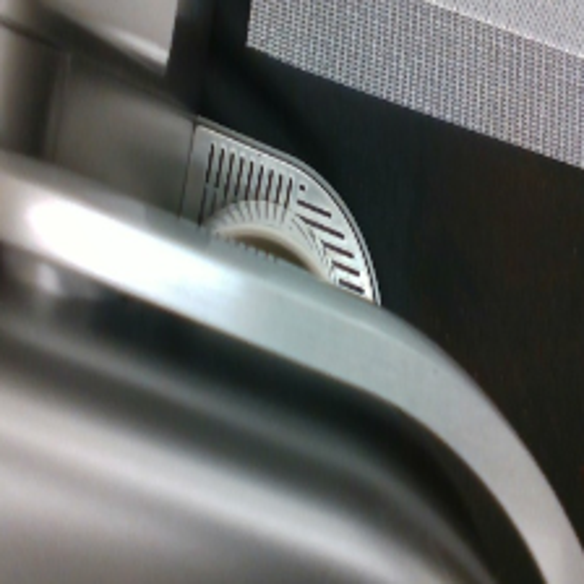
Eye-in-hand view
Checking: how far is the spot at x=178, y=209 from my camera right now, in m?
The depth is 0.347 meters.
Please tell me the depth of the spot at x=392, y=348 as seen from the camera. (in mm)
Somewhere near 99 millimeters.
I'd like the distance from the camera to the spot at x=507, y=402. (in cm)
Close to 40.3 centimeters.
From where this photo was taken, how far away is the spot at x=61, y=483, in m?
It's 0.084 meters away.
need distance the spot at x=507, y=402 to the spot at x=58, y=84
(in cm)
Close to 33.2 centimeters.
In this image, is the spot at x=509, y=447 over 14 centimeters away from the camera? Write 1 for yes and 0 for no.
0
